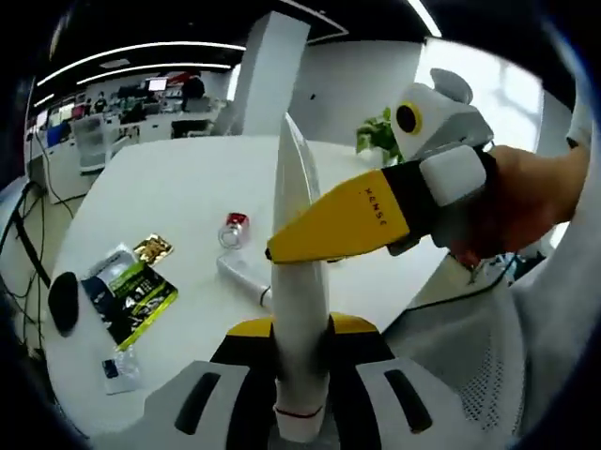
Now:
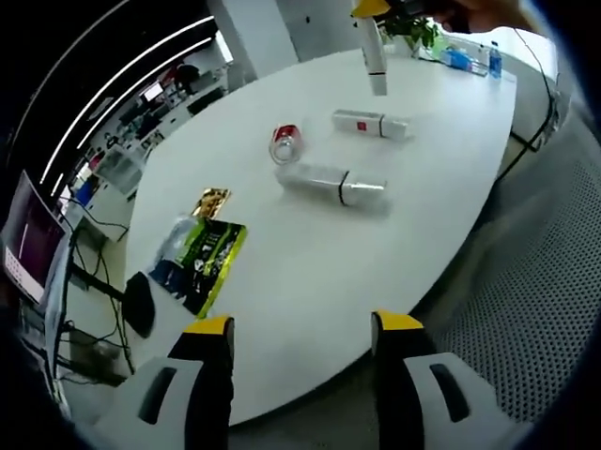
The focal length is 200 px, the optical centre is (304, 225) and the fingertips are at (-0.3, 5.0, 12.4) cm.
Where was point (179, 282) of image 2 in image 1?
[108, 307]
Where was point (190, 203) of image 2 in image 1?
[136, 238]
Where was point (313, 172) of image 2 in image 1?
[248, 268]
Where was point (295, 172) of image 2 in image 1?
[232, 264]
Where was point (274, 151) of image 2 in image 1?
[222, 233]
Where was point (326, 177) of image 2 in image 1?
[255, 281]
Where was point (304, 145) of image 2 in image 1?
[249, 238]
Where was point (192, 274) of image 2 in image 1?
[122, 306]
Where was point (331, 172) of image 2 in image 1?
[263, 275]
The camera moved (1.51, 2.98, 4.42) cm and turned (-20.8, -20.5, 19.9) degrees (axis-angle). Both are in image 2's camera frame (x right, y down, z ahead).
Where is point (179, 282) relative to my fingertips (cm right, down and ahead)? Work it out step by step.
Match in image 1: (108, 307)
Lens distortion: too large to triangulate
Depth: about 20.2 cm
Right of the camera: about -15.2 cm
Down from the camera: about 7.0 cm
Offset = (right, down, depth) - fingertips = (-15.2, 7.0, 20.2) - (-0.3, 5.0, 12.4) = (-14.9, 2.0, 7.8) cm
Is that point where the fingertips would close? no
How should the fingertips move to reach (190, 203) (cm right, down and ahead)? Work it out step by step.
Match in image 1: (136, 238)
Lens distortion: too large to triangulate
Depth: about 29.4 cm
Right of the camera: about -19.1 cm
Down from the camera: about -3.6 cm
Offset = (right, down, depth) - fingertips = (-19.1, -3.6, 29.4) - (-0.3, 5.0, 12.4) = (-18.8, -8.6, 17.0) cm
Is that point where the fingertips would close? no
